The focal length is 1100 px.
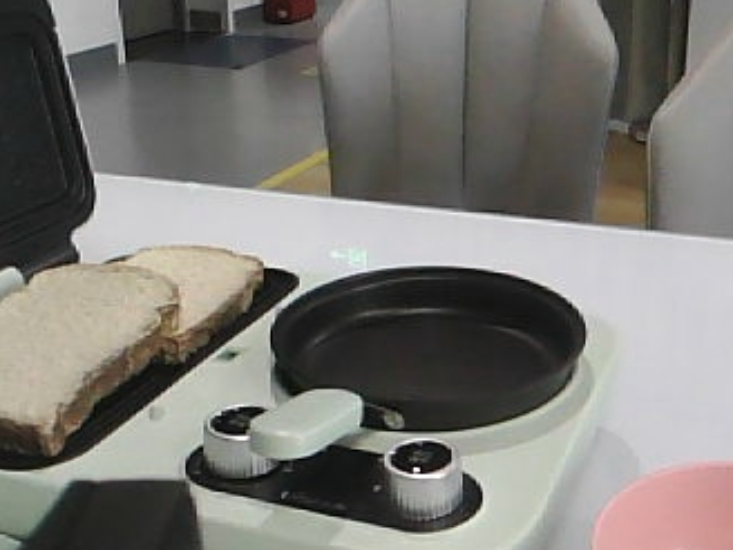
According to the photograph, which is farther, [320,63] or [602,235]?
[320,63]

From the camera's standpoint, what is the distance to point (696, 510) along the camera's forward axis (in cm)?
46.2

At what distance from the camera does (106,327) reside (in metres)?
0.56

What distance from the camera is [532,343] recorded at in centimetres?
59.6

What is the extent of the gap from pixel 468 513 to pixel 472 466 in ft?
0.12

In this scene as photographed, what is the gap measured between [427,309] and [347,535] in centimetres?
22.0

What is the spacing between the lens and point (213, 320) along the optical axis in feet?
2.01

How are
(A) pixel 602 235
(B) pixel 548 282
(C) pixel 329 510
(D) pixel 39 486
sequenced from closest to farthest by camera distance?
(C) pixel 329 510 < (D) pixel 39 486 < (B) pixel 548 282 < (A) pixel 602 235

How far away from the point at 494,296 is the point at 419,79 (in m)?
1.26

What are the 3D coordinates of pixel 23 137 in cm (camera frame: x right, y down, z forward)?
(-21.2, -8.6, 70.5)

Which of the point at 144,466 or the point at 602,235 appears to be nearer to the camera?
the point at 144,466

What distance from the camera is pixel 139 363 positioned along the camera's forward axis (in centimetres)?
55.4

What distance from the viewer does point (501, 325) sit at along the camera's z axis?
617 mm

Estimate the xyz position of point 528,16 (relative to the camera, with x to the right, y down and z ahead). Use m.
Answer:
(0.266, -0.425, 1.787)

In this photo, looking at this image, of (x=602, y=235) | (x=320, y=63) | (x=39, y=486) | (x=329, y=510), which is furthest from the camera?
(x=320, y=63)

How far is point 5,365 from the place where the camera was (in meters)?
0.55

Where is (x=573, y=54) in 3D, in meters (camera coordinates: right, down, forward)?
(0.328, -0.350, 1.721)

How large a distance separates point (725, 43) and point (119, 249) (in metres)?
0.77

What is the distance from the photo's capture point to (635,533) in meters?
0.45

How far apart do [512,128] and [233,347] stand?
4.277 feet

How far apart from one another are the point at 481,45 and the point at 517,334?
129.5cm

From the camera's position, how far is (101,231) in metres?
0.97

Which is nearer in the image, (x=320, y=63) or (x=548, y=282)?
(x=548, y=282)
